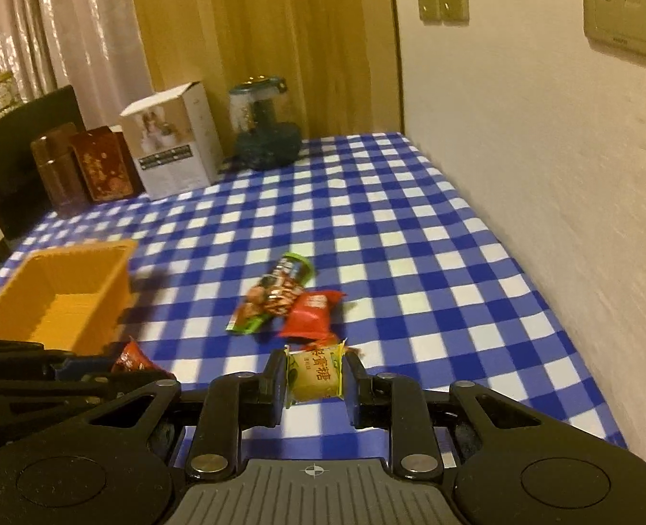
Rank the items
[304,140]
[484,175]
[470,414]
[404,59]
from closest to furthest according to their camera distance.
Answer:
[470,414] → [484,175] → [404,59] → [304,140]

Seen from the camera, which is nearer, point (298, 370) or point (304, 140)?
point (298, 370)

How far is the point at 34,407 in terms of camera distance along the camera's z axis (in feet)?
0.305

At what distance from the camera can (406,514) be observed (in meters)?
0.044

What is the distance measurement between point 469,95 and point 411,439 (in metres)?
0.469

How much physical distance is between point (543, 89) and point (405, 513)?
347 mm

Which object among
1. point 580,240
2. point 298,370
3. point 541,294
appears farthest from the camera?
point 541,294

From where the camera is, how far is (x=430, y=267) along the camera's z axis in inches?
14.99

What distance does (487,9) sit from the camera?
29.6 cm

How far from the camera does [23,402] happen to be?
90mm

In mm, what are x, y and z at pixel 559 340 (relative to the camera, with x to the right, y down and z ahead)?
(218, 70, 271)

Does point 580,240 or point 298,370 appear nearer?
point 298,370

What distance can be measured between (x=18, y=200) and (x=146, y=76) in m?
0.876

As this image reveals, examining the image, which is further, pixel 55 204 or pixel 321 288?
pixel 55 204

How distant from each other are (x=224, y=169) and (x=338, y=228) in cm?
34.8

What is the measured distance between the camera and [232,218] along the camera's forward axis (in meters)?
0.527

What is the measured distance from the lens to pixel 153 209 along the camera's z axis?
1.986 ft

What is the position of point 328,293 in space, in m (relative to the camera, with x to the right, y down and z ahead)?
(0.005, 0.029, 0.335)

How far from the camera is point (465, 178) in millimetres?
487

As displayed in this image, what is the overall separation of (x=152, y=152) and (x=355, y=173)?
14.59 inches

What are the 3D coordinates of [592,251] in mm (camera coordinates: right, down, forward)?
(225, -11, 237)

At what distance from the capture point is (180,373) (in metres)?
0.304

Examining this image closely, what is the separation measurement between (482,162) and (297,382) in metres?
0.402
